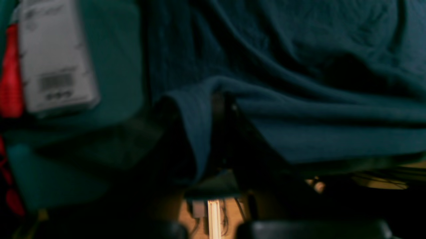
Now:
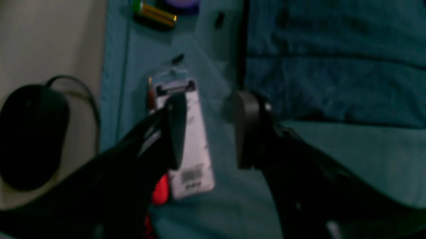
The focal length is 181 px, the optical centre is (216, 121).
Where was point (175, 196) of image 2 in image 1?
[31, 108]
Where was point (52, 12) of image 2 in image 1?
out of view
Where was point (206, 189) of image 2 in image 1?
[81, 101]
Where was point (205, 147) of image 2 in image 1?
[78, 46]
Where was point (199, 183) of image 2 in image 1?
[68, 92]
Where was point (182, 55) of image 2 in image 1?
out of view
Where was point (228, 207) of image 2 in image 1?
[121, 130]
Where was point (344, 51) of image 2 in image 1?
out of view
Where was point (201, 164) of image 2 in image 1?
[72, 68]
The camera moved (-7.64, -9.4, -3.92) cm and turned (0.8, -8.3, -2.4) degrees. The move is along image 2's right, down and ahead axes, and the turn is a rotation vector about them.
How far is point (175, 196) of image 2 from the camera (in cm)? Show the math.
Same point in image 1: (31, 108)
Lens distortion: too large to triangulate
Depth: about 19.4 cm
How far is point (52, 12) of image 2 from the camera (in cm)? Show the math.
Same point in image 1: out of view, so can't triangulate
Depth: about 21.3 cm
